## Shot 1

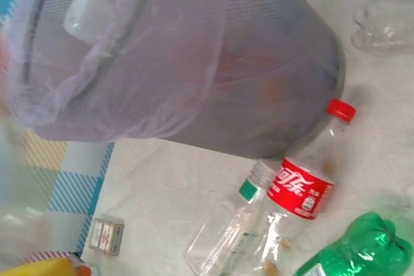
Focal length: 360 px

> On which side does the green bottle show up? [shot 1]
right
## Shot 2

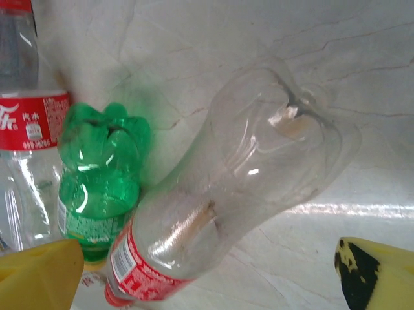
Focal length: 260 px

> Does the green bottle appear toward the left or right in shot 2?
left
